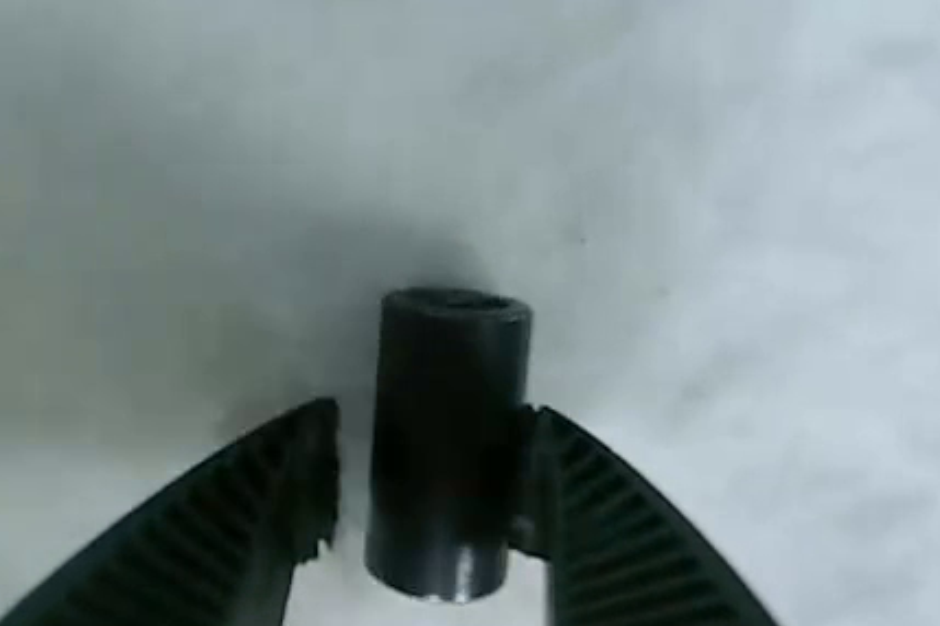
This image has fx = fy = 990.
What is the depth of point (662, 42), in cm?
14.2
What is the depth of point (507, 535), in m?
0.124
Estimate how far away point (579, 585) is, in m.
0.092
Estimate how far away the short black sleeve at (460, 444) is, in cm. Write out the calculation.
True size ~ 1.8 cm
Endpoints: (374, 439), (520, 449)
Apparent size = sqrt((520 - 374)**2 + (449 - 439)**2) = 146 px
Distance from the camera = focal length * true size / apparent size = 990 * 1.8 / 146 = 12.2 cm
